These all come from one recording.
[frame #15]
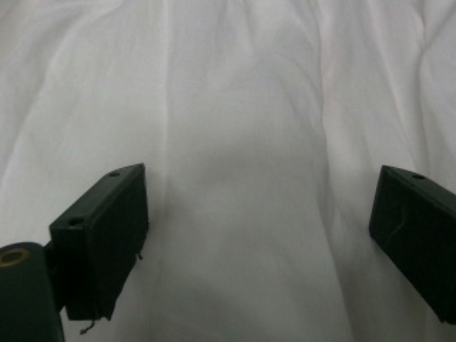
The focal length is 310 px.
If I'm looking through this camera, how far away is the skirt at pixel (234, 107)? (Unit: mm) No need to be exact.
146
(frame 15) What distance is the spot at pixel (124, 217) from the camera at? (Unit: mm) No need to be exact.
87
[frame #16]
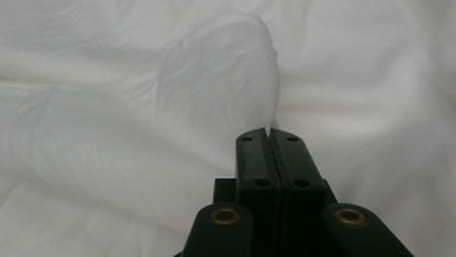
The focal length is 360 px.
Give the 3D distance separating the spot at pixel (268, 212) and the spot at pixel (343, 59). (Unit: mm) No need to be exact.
173
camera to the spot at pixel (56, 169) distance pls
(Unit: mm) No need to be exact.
199
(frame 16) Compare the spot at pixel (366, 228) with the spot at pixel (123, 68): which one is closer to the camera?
spot at pixel (366, 228)
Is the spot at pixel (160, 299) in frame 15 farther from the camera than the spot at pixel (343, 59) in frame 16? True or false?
False
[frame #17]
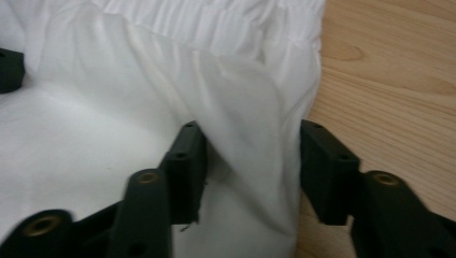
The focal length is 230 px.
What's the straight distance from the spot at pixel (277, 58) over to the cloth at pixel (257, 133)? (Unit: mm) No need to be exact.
50
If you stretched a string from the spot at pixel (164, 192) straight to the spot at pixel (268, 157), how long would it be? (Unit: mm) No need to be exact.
44
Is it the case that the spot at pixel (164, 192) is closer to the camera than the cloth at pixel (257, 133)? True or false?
True
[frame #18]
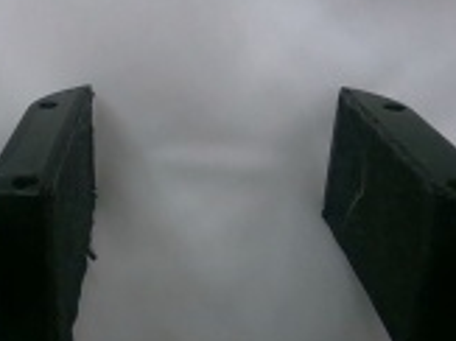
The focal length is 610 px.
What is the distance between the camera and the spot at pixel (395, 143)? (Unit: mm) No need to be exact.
89
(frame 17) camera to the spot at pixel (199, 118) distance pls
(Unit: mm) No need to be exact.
98
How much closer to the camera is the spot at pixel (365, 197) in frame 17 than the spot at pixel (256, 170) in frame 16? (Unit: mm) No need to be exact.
25
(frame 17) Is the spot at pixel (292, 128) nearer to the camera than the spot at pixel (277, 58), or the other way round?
spot at pixel (292, 128)
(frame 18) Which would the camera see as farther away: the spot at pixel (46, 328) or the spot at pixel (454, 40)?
spot at pixel (454, 40)
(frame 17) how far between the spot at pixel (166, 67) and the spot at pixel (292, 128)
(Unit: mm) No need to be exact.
73
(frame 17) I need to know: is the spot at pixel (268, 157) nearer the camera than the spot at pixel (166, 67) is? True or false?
True
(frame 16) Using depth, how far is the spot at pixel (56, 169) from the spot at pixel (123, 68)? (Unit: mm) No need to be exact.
80
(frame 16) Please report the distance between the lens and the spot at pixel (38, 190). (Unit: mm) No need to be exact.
201
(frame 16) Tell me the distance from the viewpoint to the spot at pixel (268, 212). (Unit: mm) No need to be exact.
81
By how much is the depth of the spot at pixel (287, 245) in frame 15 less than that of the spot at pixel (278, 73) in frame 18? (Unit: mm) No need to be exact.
41
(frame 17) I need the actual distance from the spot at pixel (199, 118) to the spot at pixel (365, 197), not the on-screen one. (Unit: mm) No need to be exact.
65
